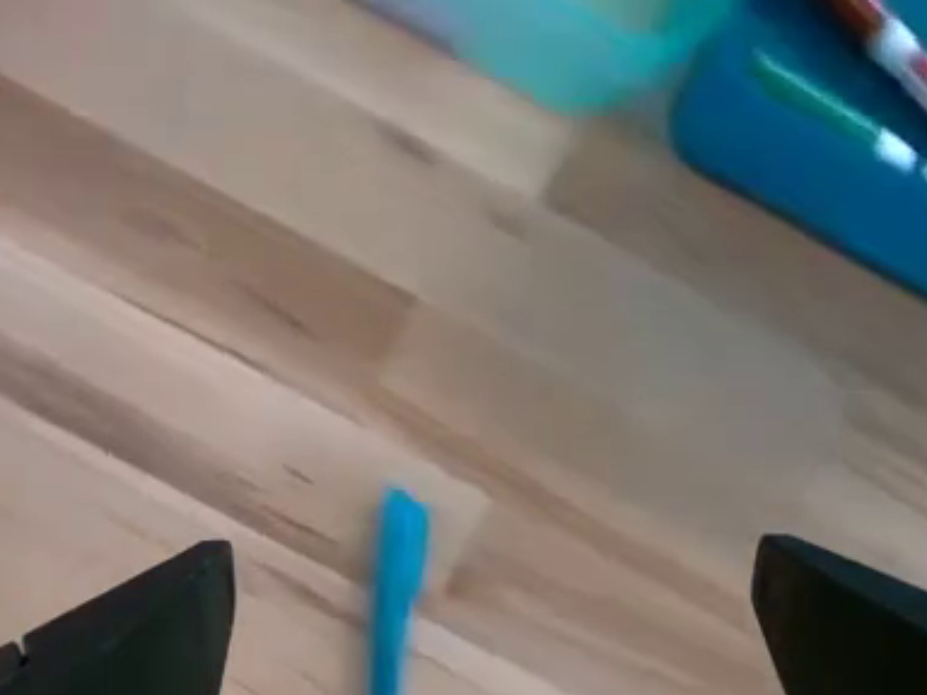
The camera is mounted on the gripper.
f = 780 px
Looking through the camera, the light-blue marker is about 24.5 cm away.
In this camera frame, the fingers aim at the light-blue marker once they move down.
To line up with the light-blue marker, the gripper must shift left.
